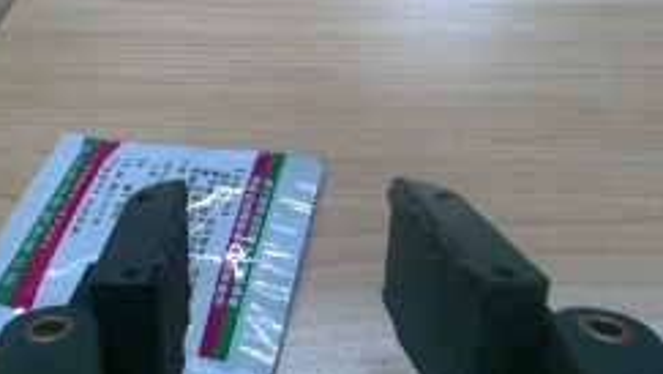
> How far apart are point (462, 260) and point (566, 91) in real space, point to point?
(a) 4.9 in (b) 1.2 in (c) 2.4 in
a
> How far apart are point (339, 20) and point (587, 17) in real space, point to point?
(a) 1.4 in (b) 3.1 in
b
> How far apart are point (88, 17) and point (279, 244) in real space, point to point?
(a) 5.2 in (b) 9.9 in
a
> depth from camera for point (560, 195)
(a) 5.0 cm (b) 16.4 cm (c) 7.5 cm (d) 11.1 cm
b
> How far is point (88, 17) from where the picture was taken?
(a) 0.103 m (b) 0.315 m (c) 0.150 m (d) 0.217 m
d
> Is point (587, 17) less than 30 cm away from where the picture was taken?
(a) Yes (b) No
a
